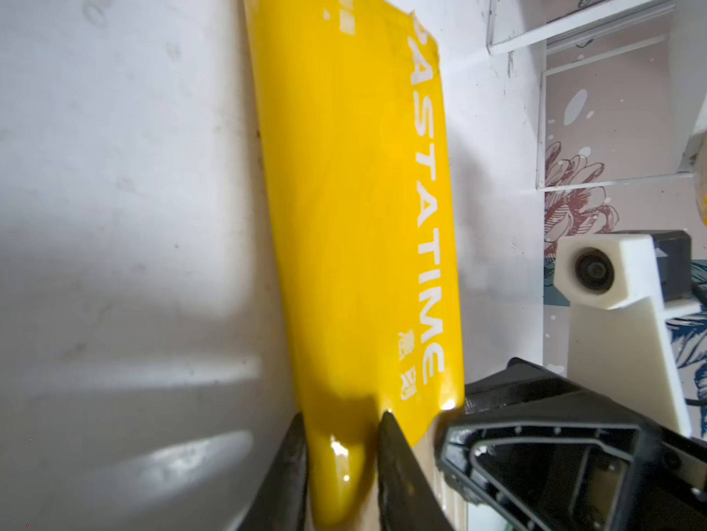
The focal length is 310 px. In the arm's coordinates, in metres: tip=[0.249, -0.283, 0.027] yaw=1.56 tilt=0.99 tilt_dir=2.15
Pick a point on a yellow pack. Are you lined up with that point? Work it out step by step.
Yellow pack: pixel (345, 56)
Spot straight below the gripper: (339, 428)
Error right in the picture ≈ -0.006 m
Error up in the picture ≈ 0.102 m
Picture right, in the arm's axes = (cos(yaw), sin(yaw)) = (cos(1.56), sin(1.56)) = (0.011, 1.000)
Picture up, in the arm's axes = (-sin(yaw), cos(yaw)) = (-1.000, 0.011)
Move = error right × picture right + error up × picture up = -0.006 × (0.011, 1.000) + 0.102 × (-1.000, 0.011) = (-0.102, -0.005) m
New position = tip + move = (0.249, -0.283) + (-0.102, -0.005) = (0.147, -0.288) m
Distance to move = √((-0.102)² + (-0.005)²) = 0.102 m
Lined up (within 0.02 m)? 0.102 ≥ 0.02, so no
